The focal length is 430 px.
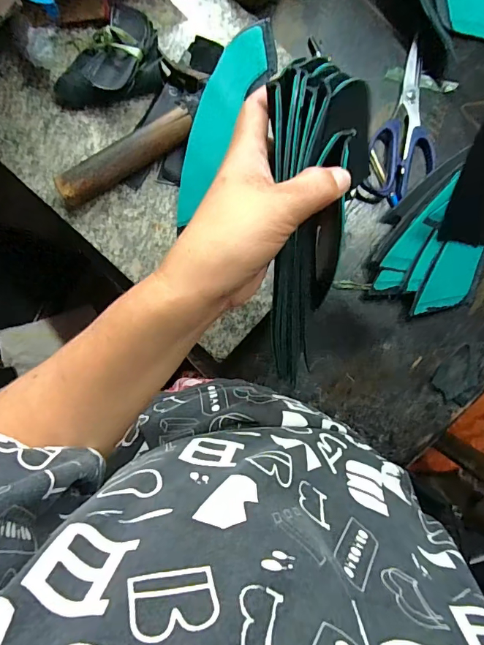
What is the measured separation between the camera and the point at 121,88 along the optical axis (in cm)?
39.5

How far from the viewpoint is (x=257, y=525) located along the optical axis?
204mm

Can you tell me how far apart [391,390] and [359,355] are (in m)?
0.050

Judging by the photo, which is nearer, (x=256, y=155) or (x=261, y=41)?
(x=256, y=155)

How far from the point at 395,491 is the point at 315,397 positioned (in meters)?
0.134

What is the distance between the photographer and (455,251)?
1.418ft

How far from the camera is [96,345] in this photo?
0.251 m

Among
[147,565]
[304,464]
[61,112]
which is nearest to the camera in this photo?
[147,565]

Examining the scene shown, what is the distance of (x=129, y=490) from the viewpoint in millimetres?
219

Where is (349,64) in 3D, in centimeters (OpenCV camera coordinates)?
(11.3, -27.1, 45.4)

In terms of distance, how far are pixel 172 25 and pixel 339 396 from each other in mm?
408

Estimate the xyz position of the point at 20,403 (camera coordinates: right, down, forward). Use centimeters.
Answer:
(-13.4, 4.9, 26.2)

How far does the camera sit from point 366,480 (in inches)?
12.50

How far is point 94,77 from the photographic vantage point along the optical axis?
38.7 centimetres

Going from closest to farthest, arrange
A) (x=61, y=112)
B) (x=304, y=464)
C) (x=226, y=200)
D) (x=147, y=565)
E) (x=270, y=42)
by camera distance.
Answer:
1. (x=147, y=565)
2. (x=226, y=200)
3. (x=304, y=464)
4. (x=270, y=42)
5. (x=61, y=112)

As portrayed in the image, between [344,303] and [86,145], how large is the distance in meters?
0.302

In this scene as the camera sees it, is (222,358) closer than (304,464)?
No

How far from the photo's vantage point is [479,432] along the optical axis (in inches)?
42.42

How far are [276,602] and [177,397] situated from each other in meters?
0.230

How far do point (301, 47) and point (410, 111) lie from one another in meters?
0.131

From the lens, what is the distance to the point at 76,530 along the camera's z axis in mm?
183

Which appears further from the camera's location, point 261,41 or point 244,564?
point 261,41

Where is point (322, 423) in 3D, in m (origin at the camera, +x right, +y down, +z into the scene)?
(0.071, 0.090, 0.385)
